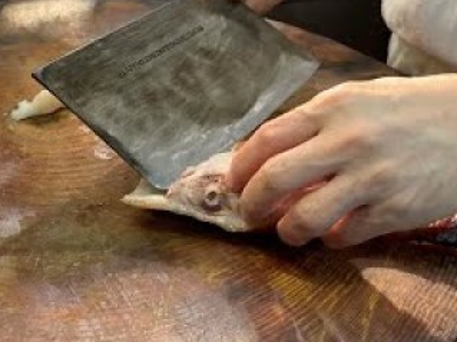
**Question:** I'd like to know the width of the cleaver seen at (x=182, y=77). Give it in inches. No need to be exact. Just the number.
**Answer:** 4

**Question:** Find the depth of the cleaver seen at (x=182, y=77). Give it in inches. No need to be exact. Just the number.
**Answer:** 38

